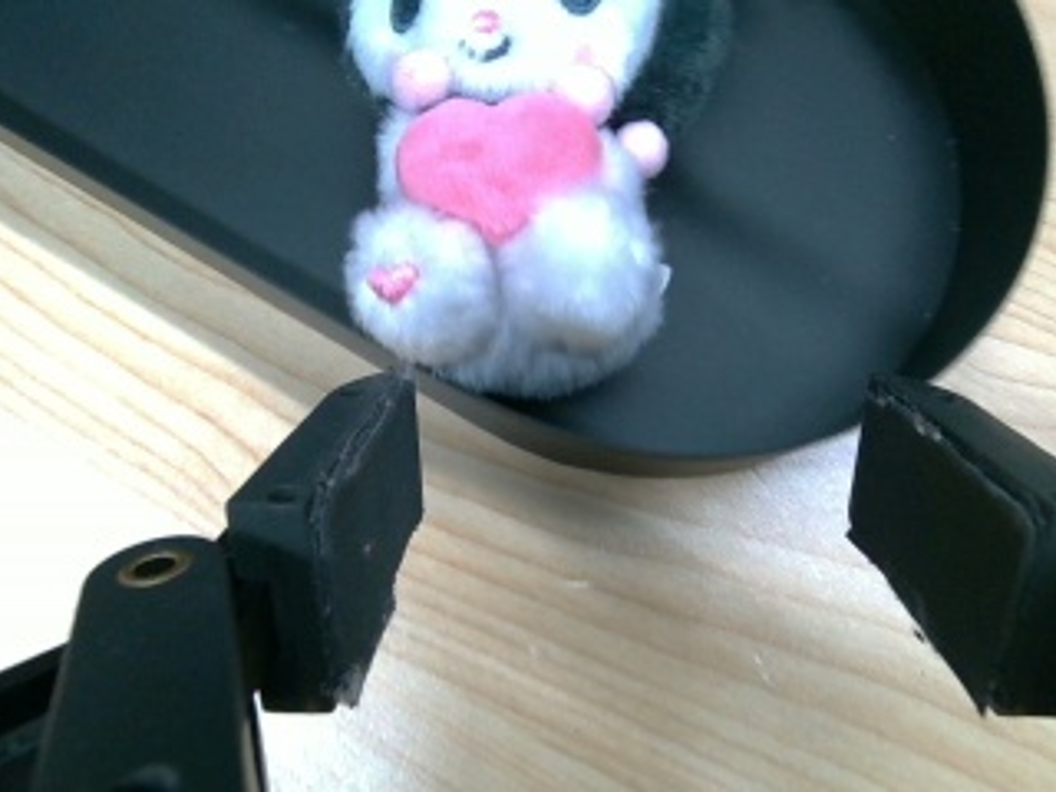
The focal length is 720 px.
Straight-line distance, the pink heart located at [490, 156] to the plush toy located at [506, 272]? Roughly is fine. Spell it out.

two centimetres

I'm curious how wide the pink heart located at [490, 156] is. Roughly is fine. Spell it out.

three centimetres

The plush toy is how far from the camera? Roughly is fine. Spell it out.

eleven centimetres

